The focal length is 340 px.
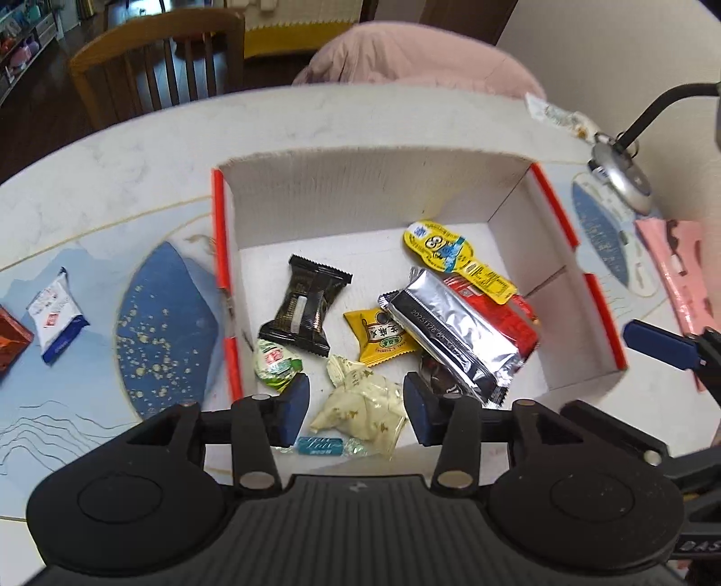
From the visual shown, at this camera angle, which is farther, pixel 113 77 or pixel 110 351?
pixel 113 77

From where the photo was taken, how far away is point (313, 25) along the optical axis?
131.1cm

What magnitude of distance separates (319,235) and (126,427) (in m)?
0.247

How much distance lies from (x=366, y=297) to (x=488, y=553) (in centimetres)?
26.5

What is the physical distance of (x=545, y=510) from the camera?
0.150ft

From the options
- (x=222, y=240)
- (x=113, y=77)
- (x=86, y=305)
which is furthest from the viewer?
(x=113, y=77)

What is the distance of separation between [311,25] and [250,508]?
6.364 ft

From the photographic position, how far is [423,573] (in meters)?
0.038

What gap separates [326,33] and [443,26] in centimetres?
82.3

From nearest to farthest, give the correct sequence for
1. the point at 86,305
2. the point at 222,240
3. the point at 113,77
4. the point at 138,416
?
the point at 222,240, the point at 138,416, the point at 86,305, the point at 113,77

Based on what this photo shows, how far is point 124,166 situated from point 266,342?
0.966ft

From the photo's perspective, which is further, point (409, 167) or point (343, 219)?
point (343, 219)

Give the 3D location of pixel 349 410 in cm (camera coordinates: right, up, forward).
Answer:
(-0.5, -7.5, 22.4)

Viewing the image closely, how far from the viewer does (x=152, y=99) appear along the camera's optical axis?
0.644 m

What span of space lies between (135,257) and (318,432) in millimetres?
238

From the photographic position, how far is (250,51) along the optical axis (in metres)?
1.337

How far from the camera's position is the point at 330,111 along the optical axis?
0.397 metres

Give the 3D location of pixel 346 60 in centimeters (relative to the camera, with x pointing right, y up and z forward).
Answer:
(-2.1, 48.2, 55.3)

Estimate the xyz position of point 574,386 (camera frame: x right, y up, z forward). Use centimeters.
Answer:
(19.8, -7.7, 25.5)

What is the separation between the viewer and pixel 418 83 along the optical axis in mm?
552

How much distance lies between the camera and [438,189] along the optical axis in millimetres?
292

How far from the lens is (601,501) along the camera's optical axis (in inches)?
1.72

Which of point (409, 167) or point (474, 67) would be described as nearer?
point (409, 167)
